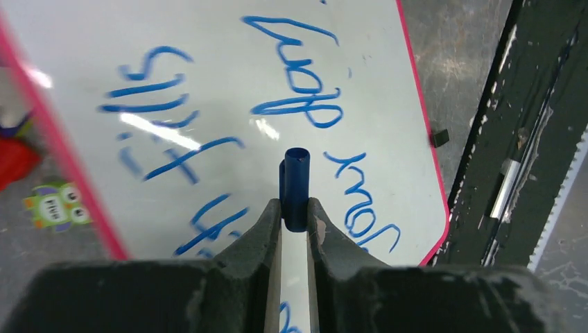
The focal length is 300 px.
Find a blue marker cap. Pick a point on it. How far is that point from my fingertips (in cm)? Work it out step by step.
Where the fingertips would meet: at (294, 205), depth ≈ 14.9 cm
Blue marker cap: at (295, 166), depth ≈ 12.6 cm
Forward = object depth − fingertip depth = 12.6 − 14.9 = -2.3 cm
Right of the fingertips ≈ 0.1 cm
Down from the fingertips ≈ -1.9 cm
Straight-line distance = √(forward² + right² + down²) = √((-2.3)² + 0.1² + (-1.9)²) = 3.0 cm
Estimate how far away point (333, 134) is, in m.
0.214
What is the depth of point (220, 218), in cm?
16.0
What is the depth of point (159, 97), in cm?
14.2
